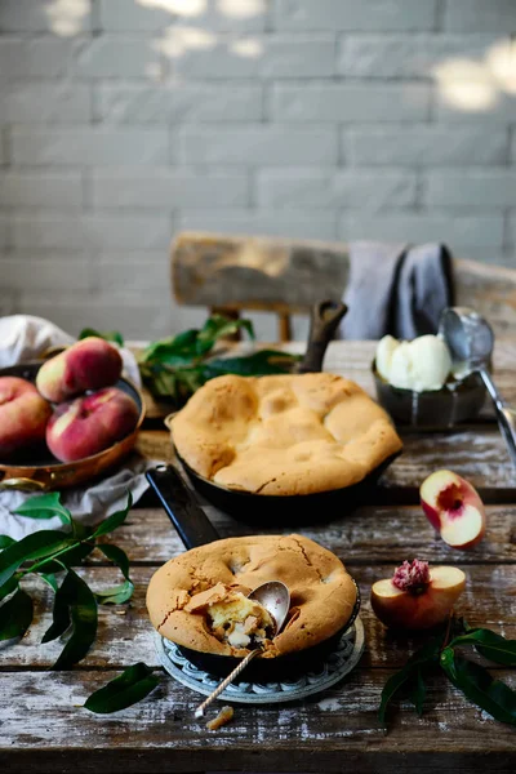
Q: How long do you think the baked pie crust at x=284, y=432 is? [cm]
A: It's 21.8 cm long.
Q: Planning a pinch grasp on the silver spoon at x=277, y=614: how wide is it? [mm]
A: Probably around 36 mm.
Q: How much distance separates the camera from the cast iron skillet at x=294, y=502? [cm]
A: Maybe 115.1 cm.
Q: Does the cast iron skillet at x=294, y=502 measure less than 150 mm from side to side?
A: no
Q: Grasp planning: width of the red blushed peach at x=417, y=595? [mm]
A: My estimate is 75 mm.
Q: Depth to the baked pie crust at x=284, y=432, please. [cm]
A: Somewhere near 125.1 cm.
